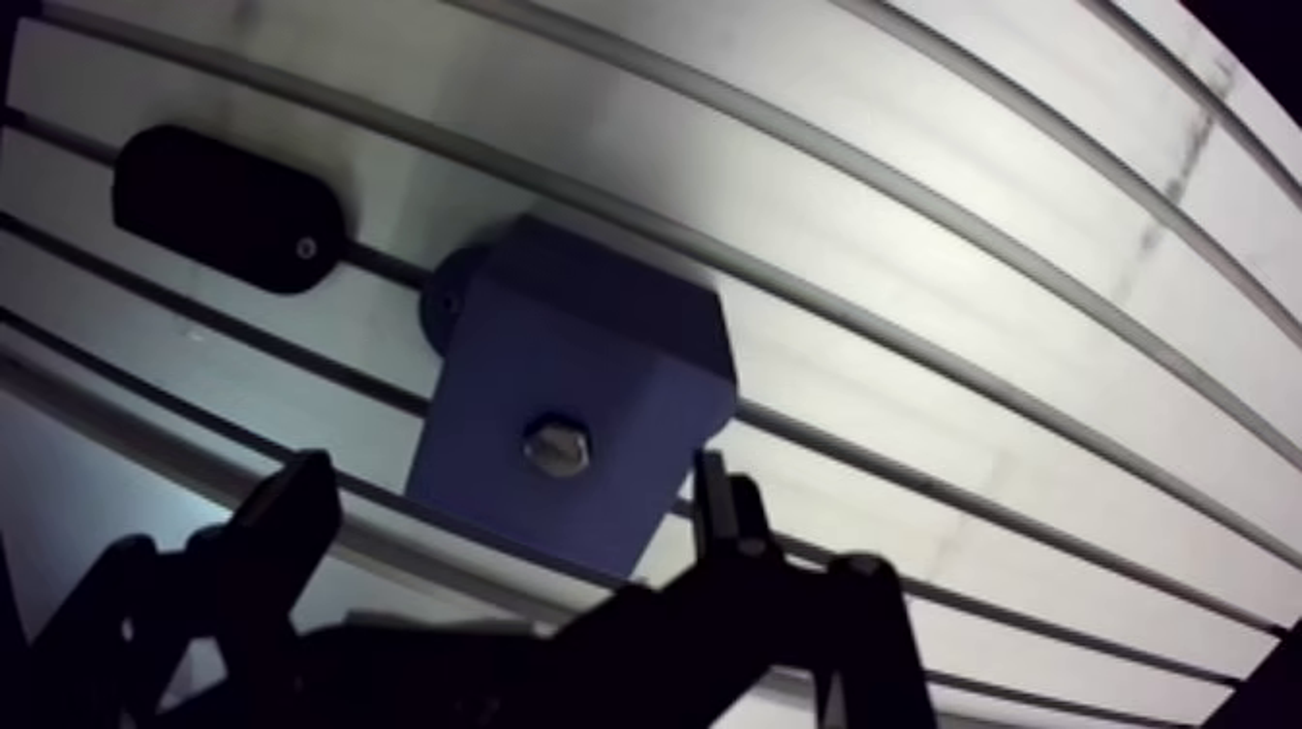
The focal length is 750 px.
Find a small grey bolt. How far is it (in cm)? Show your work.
Position in the image: (558, 448)
Edge pixels: (524, 447), (589, 447)
Apparent span = 589 - 524 = 65 px
True span ~ 1.8 cm
Depth = focal length * true span / apparent span = 750 * 1.8 / 65 = 20.8 cm
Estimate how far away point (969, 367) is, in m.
0.275
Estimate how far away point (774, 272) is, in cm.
25.8
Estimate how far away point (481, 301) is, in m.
0.186
